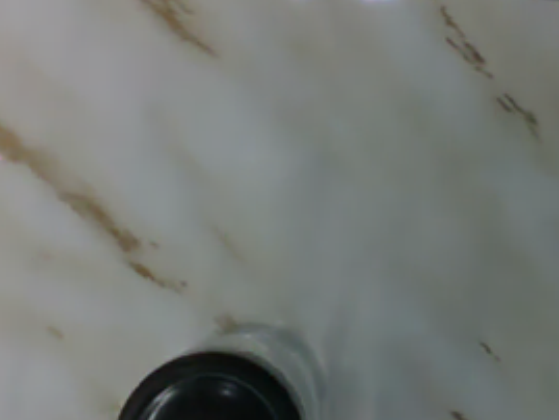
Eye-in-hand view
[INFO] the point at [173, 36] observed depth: 436 millimetres
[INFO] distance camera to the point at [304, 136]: 430 millimetres
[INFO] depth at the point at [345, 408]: 424 millimetres
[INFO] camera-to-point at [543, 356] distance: 417 millimetres
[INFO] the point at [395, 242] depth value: 425 millimetres
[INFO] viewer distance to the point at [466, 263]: 422 millimetres
